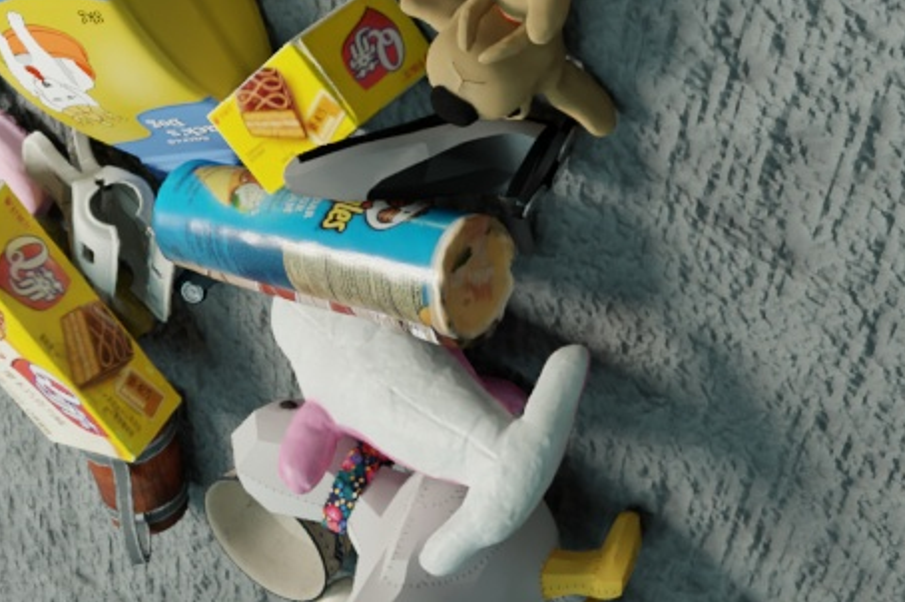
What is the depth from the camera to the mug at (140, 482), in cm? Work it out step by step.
Opposite edges: (90, 455), (144, 563)
Actual size across the view ≈ 9.4 cm
Size in the image = √((144 − 90)² + (563 − 455)²) = 121 px
Focal length ≈ 1830 px
Distance = focal length × actual size / size in the image = 1830 × 9.4 / 121 = 142.2 cm
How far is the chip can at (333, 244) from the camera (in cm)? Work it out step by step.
Opposite edges: (153, 216), (513, 287)
Actual size across the view ≈ 21.7 cm
Size in the image = √((513 − 153)² + (287 − 216)²) = 367 px
Distance = focal length × actual size / size in the image = 1830 × 21.7 / 367 = 108.2 cm
